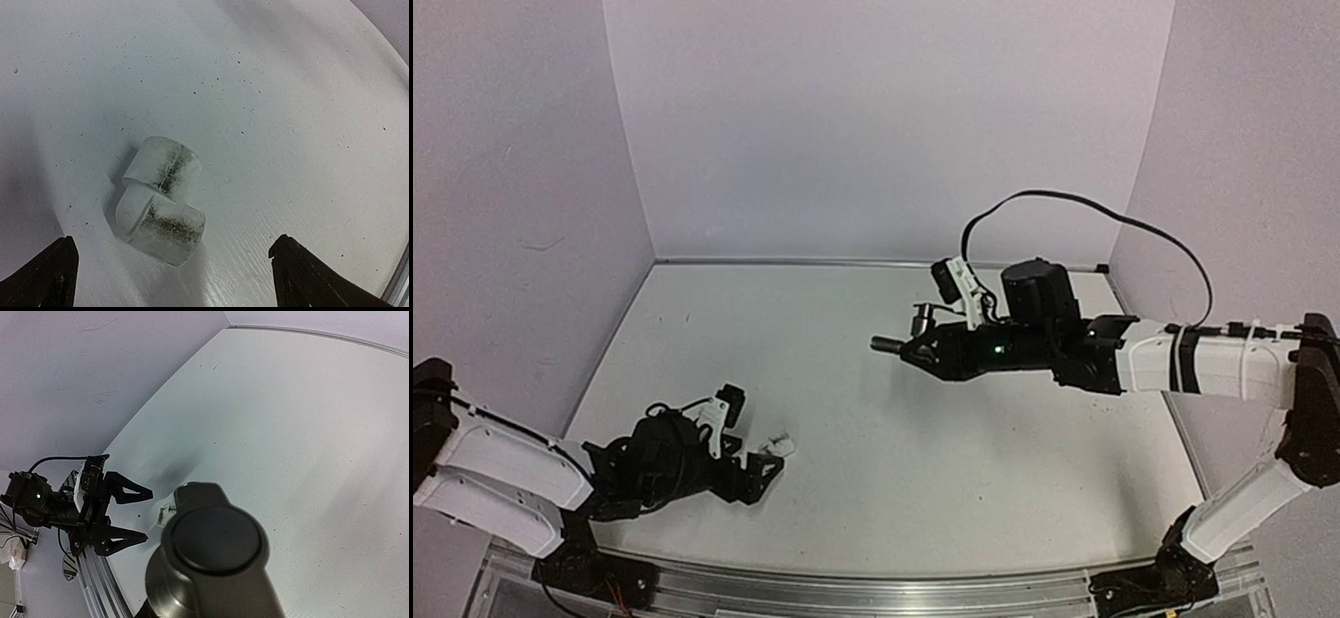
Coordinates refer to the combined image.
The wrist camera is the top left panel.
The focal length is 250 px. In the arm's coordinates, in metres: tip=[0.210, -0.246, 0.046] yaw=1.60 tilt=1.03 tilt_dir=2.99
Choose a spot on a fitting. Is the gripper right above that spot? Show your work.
Fitting: pixel (161, 200)
Spot straight below the gripper: (165, 254)
Offset right in the picture ≈ -0.004 m
Offset up in the picture ≈ 0.026 m
Picture right, in the arm's axes = (cos(yaw), sin(yaw)) = (cos(1.60), sin(1.60)) = (-0.029, 1.000)
Picture up, in the arm's axes = (-sin(yaw), cos(yaw)) = (-1.000, -0.029)
Move = offset right * picture right + offset up * picture up = -0.004 * (-0.029, 1.000) + 0.026 * (-1.000, -0.029) = (-0.026, -0.005) m
New position = tip + move = (0.210, -0.246) + (-0.026, -0.005) = (0.184, -0.251) m
Length of the move = sqrt((-0.026)^2 + (-0.005)^2) = 0.026 m
Lined up (within 0.02 m)? 0.026 >= 0.02, so no
